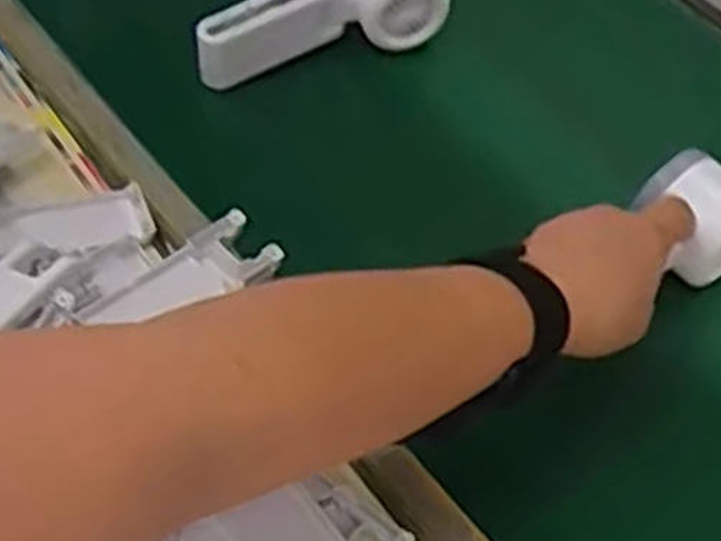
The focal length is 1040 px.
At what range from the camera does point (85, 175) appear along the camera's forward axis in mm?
585

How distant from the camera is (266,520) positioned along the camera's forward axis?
0.436 metres

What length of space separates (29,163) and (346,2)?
0.233 meters

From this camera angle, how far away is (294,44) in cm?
67.3

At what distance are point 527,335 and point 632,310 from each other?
0.309ft

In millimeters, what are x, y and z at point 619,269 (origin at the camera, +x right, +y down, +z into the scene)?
(116, 0, 473)

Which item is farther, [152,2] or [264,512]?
[152,2]

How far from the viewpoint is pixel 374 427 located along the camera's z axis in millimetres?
363

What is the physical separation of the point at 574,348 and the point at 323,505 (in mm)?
128

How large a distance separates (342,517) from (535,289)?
0.418 ft

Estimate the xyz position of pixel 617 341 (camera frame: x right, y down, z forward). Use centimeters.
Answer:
(11.7, 3.3, 47.7)

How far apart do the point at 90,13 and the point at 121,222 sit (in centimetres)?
27.9

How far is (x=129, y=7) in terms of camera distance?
2.537 feet

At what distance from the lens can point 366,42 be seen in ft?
2.300

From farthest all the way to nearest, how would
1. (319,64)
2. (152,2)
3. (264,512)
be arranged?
(152,2) → (319,64) → (264,512)

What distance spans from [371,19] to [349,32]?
0.017 meters

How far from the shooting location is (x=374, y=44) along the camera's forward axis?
0.699 m

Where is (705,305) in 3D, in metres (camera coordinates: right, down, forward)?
(0.185, 0.019, 0.565)

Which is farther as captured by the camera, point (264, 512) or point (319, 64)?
point (319, 64)

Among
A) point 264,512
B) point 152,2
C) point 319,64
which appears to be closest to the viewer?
point 264,512

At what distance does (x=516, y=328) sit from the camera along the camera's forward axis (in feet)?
1.314

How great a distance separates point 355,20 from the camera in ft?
2.268
